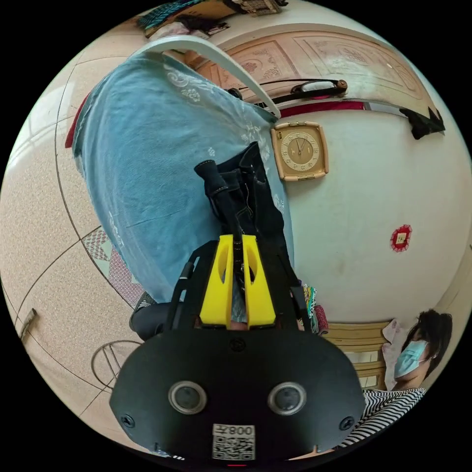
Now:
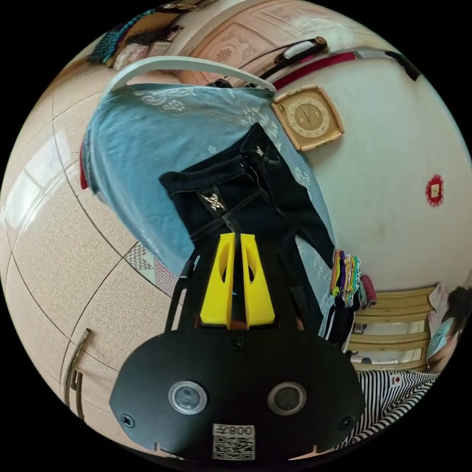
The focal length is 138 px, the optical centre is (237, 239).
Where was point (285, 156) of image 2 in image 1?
[270, 181]
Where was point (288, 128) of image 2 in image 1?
[278, 155]
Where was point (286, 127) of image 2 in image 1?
[277, 154]
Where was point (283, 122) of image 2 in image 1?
[276, 149]
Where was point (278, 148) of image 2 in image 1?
[266, 172]
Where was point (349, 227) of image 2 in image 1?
[311, 259]
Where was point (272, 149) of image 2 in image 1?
[262, 171]
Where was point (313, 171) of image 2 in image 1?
[288, 202]
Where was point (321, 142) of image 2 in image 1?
[304, 177]
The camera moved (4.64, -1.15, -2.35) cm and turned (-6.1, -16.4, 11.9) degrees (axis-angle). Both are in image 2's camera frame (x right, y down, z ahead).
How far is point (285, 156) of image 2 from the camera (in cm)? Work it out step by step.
In image 1: (270, 181)
Lens distortion: too large to triangulate
Depth by eye ≈ 75.8 cm
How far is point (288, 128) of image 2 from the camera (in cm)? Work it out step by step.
In image 1: (278, 155)
Lens distortion: too large to triangulate
Depth by eye ≈ 83.0 cm
